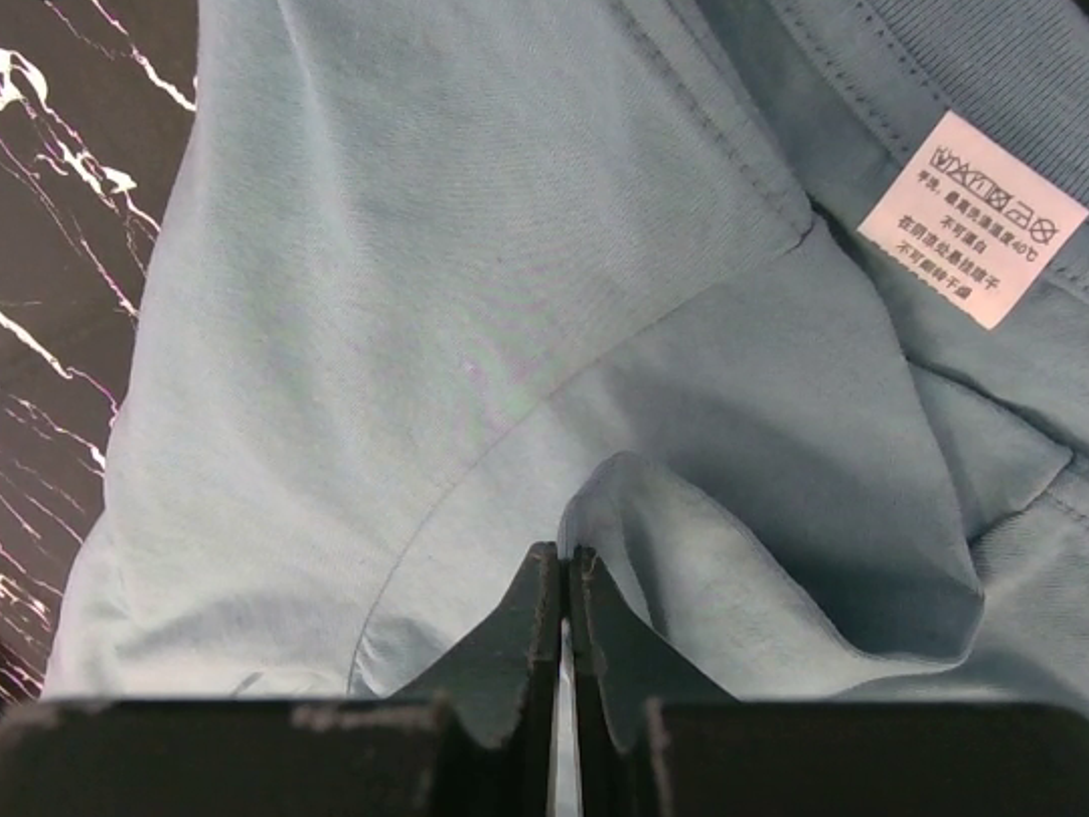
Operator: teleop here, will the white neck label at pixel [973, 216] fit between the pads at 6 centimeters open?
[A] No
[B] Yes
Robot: B
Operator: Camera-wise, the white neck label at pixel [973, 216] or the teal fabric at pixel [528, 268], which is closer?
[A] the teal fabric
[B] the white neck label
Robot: B
